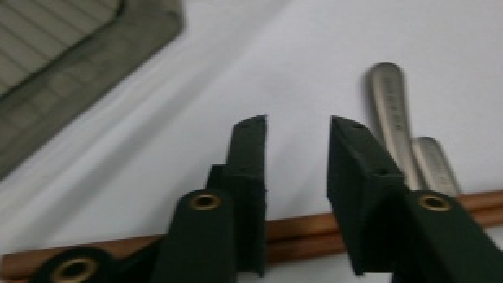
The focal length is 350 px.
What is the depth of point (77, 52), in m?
0.131
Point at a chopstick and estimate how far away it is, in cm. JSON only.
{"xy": [303, 238], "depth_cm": 12.1}
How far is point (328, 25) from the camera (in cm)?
18.8
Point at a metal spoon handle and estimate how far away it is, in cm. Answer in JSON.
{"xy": [384, 74], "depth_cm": 16.5}
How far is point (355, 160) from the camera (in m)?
0.080
